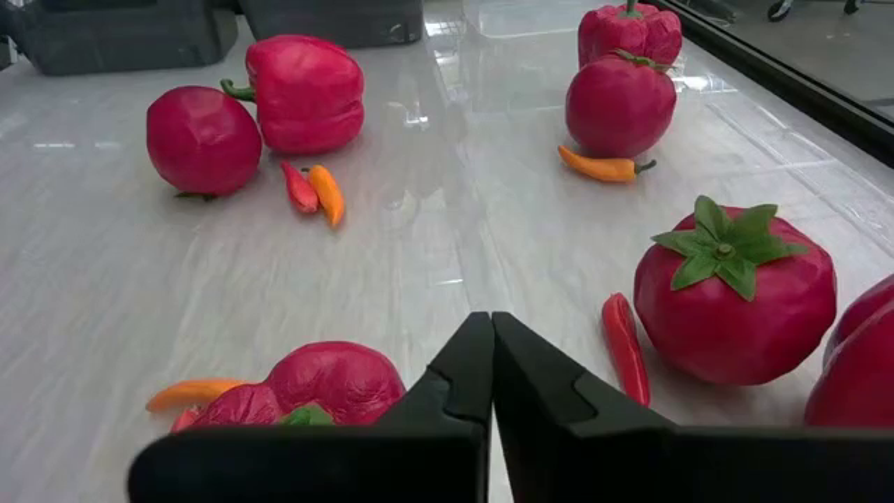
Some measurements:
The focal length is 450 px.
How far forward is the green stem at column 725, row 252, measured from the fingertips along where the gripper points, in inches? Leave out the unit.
2.0
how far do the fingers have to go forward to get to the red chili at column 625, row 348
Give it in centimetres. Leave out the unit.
7.0
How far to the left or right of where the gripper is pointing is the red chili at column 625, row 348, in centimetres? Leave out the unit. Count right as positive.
+6.5
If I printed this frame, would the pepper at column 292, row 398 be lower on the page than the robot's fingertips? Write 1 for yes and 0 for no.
1
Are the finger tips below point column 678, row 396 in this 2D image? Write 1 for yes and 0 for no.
0
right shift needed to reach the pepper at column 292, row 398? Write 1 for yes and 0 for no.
0
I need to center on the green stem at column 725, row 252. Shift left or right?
right
